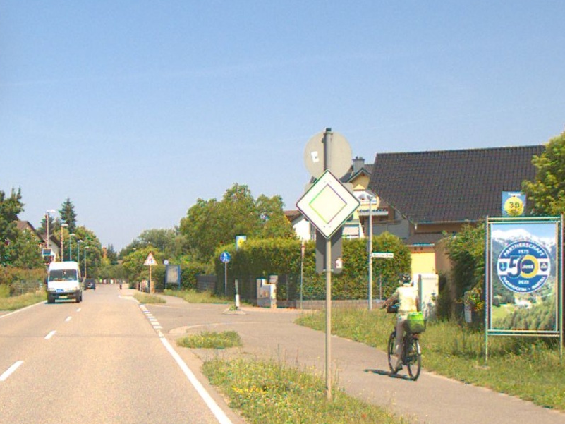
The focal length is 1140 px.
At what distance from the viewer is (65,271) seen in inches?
2741

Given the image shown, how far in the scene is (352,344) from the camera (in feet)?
89.6

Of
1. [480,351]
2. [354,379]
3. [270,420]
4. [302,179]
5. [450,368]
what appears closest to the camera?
[270,420]

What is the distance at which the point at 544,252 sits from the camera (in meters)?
22.9

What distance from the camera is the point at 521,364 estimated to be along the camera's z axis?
22.5 m

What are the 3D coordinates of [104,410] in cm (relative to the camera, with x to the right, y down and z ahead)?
(-208, 222, 1322)

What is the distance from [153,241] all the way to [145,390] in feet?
183

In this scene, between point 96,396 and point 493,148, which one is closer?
point 96,396

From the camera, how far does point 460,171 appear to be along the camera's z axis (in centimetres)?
6607

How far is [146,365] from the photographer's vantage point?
2023 centimetres

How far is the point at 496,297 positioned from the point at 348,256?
34.5m

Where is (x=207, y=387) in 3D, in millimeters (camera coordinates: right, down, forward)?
(-1079, 2410, 16350)

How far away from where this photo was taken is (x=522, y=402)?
56.9 ft

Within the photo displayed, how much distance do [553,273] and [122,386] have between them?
10.0 m

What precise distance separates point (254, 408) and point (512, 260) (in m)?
11.1

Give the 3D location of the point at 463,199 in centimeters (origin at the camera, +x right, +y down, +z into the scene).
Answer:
(965, -61, 6352)

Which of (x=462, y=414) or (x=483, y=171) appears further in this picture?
(x=483, y=171)

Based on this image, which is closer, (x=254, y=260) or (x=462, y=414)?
(x=462, y=414)

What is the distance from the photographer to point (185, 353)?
78.0ft

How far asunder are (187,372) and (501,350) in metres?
7.86

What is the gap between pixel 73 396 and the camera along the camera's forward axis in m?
14.7

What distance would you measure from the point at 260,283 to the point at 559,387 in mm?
42810

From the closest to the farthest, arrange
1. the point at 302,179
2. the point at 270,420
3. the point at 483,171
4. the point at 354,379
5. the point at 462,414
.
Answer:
the point at 270,420, the point at 302,179, the point at 462,414, the point at 354,379, the point at 483,171
